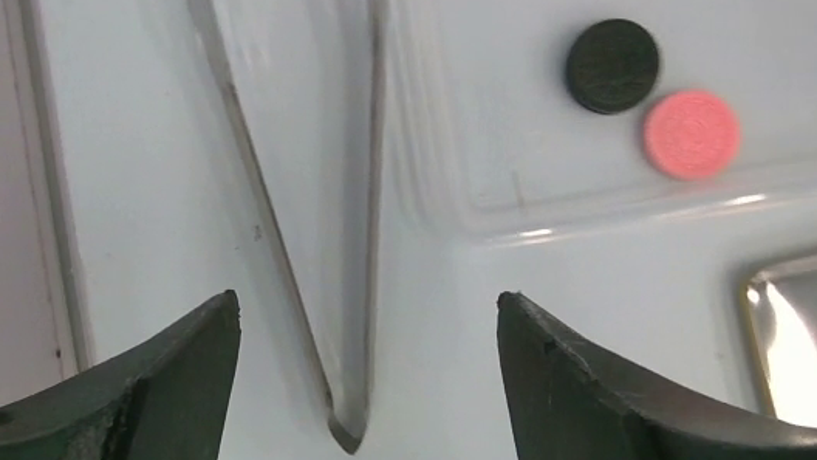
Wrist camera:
Q1. If the camera turned away from the black cookie at x=613, y=59 by mistake, from which edge of the view would the black cookie at x=613, y=59 leave, left or right?
A) left
B) right
A1. B

Q2. If air were blown at the black cookie at x=613, y=59 from the outside inward toward the photo's middle, which way would the black cookie at x=613, y=59 be pushed, left or right?
A) right
B) left
A2. B

Q3. Would the pink cookie at x=693, y=129 be in the half of this photo touching the neighbouring image if the neighbour went on the left?
A) yes
B) no
A3. B

